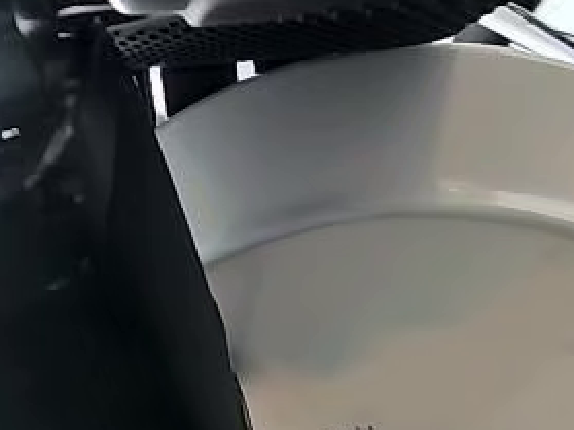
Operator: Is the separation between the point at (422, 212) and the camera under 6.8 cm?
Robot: No.
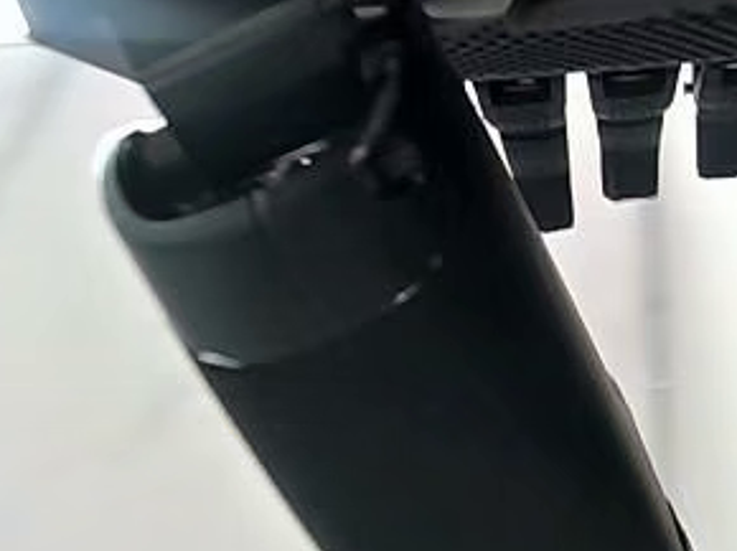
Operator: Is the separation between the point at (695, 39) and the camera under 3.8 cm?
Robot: No.
